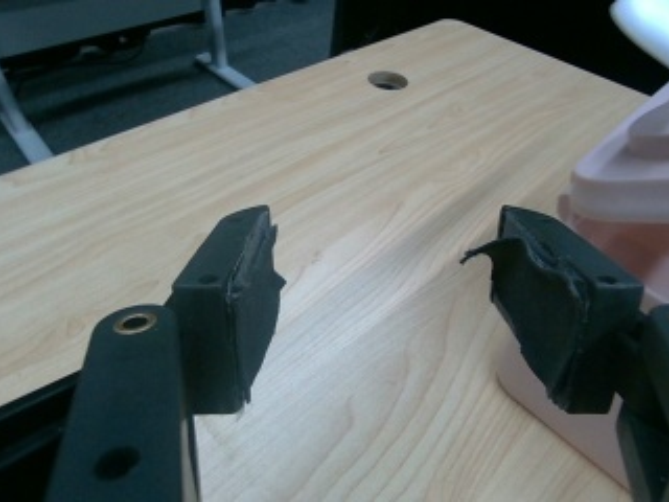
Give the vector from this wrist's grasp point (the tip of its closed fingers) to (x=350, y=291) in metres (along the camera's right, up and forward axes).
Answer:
(-0.002, -0.022, 0.213)

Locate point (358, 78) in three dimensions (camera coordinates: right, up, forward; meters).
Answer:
(0.030, 0.210, 0.551)

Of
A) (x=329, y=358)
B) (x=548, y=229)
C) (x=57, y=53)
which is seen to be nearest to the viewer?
(x=548, y=229)

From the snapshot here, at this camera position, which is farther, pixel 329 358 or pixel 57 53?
pixel 57 53

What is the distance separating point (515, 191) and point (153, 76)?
1.802 meters

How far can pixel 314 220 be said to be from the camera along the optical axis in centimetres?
37.5

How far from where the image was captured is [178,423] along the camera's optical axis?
2.16 inches

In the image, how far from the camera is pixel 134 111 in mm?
1665

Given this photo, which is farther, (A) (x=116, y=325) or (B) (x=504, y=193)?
(B) (x=504, y=193)

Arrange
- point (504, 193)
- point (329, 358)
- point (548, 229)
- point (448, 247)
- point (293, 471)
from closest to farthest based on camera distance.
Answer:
point (548, 229) < point (293, 471) < point (329, 358) < point (448, 247) < point (504, 193)

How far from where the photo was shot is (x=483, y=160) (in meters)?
0.448

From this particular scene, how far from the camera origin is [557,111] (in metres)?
0.526

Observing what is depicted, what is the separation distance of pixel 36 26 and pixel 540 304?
1763 millimetres

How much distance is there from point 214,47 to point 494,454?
187.0 cm

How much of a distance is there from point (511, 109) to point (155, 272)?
427mm

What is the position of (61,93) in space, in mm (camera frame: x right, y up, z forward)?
(-1016, 589, 1721)

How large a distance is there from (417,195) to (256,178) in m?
0.144

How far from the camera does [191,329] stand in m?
0.079

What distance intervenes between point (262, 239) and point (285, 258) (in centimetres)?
24.5

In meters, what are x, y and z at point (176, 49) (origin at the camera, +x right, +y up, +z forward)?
(-0.693, 0.888, 2.016)

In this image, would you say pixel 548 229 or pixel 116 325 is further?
pixel 548 229

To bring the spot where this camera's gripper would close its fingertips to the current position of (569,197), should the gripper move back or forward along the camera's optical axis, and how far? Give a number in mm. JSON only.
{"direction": "forward", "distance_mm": 88}

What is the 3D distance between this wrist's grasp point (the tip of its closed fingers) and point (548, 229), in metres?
0.039

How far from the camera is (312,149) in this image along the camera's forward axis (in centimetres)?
44.4

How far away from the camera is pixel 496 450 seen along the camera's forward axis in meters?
0.253

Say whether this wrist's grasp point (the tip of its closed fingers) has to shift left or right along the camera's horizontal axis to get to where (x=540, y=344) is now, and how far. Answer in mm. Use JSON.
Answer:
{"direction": "right", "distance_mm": 27}

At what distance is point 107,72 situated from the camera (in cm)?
184.5
